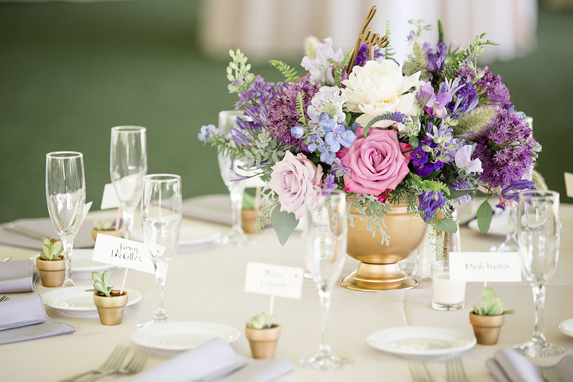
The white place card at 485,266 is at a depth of 123 centimeters.
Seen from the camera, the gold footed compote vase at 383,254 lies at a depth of 139 centimeters.
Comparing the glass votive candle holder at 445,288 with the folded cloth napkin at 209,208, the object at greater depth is the folded cloth napkin.
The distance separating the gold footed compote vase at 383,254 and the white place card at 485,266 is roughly 20 centimeters.
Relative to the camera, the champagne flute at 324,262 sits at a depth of 112 centimeters.
